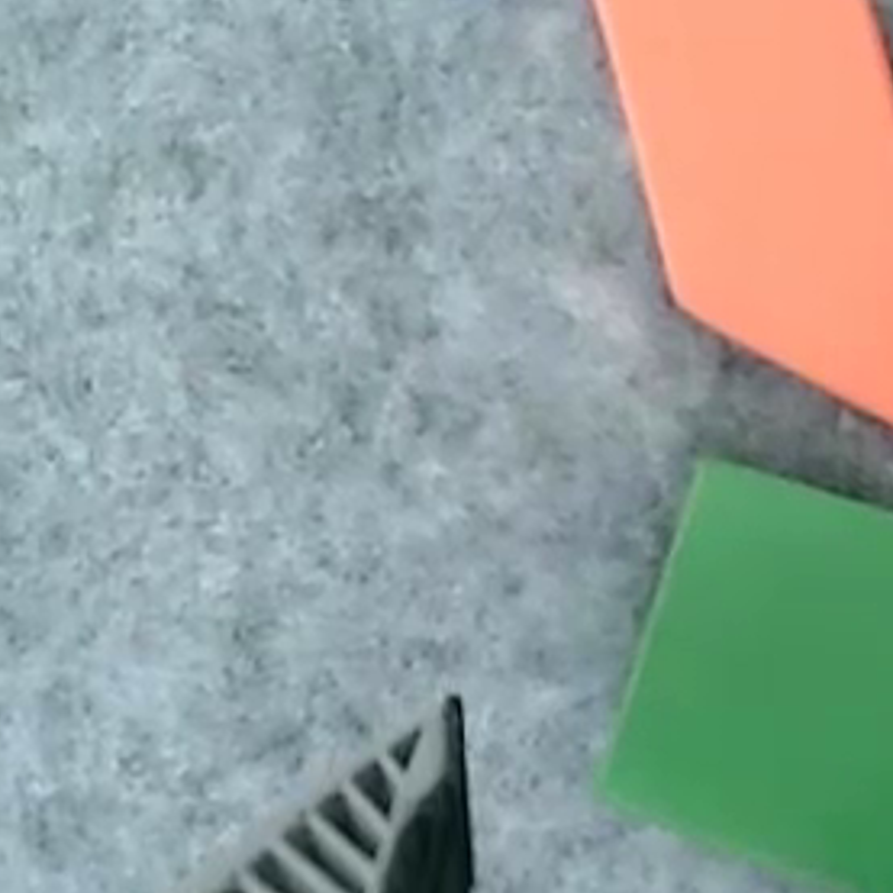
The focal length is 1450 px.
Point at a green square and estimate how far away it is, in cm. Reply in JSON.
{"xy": [836, 662], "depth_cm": 13.5}
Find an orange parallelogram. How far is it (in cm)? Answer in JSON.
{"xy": [759, 91], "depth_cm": 13.9}
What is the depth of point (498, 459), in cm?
15.4
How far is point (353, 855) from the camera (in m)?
0.103
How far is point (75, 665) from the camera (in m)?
0.167
